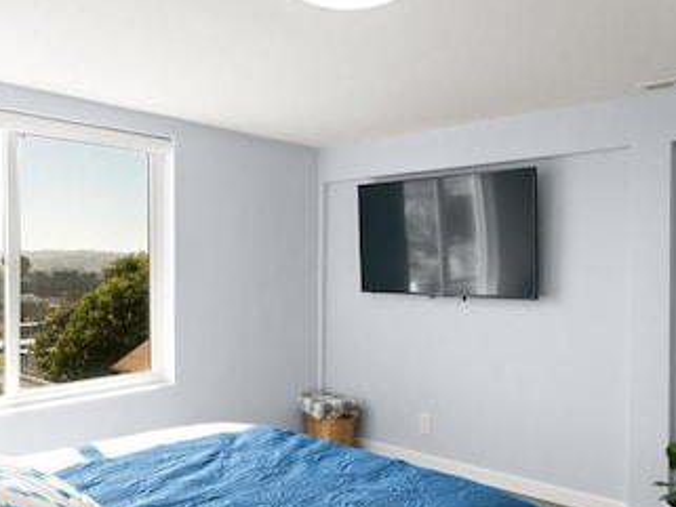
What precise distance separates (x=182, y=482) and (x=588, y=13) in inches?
88.5

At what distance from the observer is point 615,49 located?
2.75 m

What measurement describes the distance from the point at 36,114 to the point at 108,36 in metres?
1.12

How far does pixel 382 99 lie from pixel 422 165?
38.2 inches

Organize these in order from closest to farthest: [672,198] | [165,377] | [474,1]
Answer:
[474,1], [672,198], [165,377]

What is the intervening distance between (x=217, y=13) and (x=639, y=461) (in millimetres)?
3127

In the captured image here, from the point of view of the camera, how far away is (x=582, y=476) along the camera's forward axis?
12.3ft

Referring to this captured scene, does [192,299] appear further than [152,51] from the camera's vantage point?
Yes

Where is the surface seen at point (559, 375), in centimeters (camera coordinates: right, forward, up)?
(136, 384, -75)

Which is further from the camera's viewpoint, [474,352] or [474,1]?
[474,352]

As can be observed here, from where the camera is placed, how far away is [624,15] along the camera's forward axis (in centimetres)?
238

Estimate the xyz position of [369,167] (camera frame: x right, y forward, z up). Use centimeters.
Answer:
(24, 477, 64)

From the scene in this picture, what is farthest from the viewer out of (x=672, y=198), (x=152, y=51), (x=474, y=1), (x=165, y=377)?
(x=165, y=377)

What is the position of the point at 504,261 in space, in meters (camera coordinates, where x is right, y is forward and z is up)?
(1.05, 3.97, -0.06)

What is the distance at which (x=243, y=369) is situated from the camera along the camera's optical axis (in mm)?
4496

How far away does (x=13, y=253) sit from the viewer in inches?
140

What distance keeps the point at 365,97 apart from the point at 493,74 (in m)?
0.74

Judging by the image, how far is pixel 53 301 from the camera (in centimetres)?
376

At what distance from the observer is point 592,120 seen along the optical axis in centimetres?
368

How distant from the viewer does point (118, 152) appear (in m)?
4.07

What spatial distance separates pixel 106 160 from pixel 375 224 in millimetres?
1858

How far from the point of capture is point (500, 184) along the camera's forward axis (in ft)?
13.0

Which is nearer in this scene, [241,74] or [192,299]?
[241,74]
